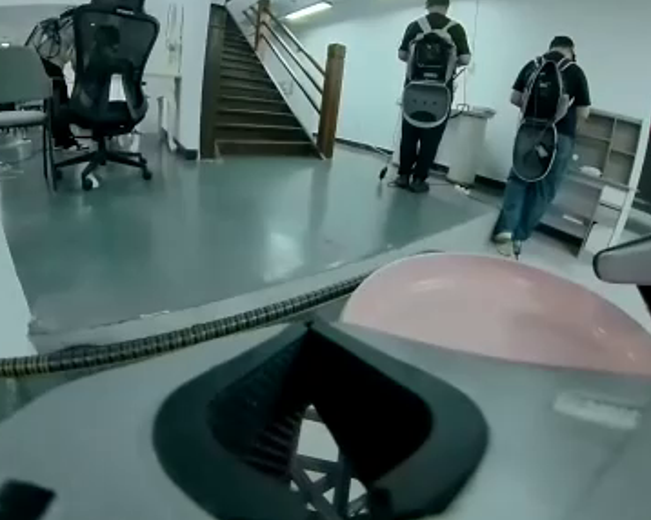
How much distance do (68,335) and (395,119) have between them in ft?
12.740

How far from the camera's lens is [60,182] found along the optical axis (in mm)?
1162

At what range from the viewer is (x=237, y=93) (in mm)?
2677

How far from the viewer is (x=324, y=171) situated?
2.262 meters

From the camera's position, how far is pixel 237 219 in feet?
4.024

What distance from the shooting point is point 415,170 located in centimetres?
216.8

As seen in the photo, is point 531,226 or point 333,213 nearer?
point 333,213

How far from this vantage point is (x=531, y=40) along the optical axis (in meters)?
1.868

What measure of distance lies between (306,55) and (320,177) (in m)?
1.809

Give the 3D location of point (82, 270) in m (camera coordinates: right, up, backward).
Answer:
(-0.757, -0.075, -0.699)

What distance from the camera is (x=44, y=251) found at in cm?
70.3

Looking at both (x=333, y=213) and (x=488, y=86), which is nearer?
(x=333, y=213)

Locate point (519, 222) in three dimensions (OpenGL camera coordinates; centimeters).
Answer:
(160.1, 23.2, -206.1)

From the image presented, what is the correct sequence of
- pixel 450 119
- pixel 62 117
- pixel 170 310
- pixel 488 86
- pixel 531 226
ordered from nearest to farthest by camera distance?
pixel 170 310, pixel 62 117, pixel 531 226, pixel 488 86, pixel 450 119

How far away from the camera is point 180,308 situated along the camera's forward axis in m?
0.696

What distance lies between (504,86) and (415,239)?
7.942ft

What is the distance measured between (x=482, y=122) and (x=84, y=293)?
3136 millimetres

